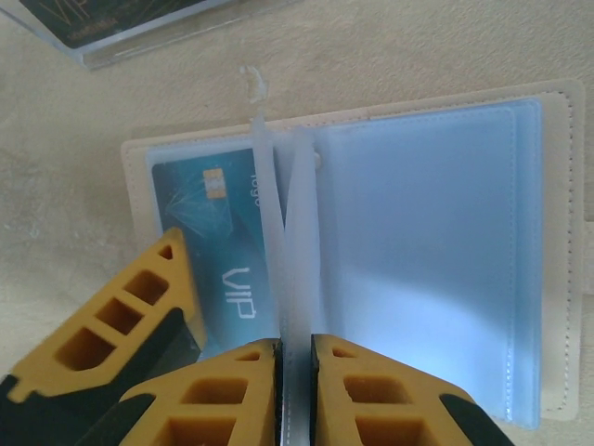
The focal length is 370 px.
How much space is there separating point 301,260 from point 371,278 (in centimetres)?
2.5

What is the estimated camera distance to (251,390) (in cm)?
6.5

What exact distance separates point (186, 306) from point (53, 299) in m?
0.14

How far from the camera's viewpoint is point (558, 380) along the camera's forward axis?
117 mm

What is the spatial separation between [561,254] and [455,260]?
0.099 feet

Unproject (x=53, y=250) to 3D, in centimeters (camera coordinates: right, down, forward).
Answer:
(-12.5, 1.5, 18.8)

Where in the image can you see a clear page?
(292, 242)

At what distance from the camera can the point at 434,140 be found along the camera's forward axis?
117 mm

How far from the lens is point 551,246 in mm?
111

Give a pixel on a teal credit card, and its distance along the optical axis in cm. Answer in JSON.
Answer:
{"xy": [210, 242], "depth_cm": 14.3}

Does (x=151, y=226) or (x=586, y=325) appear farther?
(x=151, y=226)

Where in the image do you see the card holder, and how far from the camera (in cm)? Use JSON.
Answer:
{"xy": [417, 260], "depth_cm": 12.2}

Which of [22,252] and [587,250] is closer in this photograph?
[587,250]

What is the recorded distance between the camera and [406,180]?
12.0 cm

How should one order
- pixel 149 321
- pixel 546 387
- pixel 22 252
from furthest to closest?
pixel 22 252
pixel 546 387
pixel 149 321

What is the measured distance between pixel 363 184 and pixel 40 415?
10.5 centimetres

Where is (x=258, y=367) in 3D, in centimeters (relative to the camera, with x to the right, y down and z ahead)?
(-0.7, 2.9, 7.3)

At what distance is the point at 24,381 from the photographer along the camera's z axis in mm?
78

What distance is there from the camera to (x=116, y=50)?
15.2 centimetres

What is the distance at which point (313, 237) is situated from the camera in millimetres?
129
